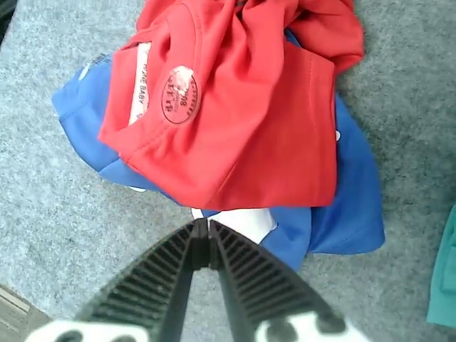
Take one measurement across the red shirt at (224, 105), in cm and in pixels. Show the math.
Physical size ~ 15.3 cm
Edges: (107, 105), (333, 105)
Size in pixels = 333 - 107 = 226 px
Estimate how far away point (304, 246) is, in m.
0.232
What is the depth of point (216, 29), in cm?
20.3
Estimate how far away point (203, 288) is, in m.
0.292
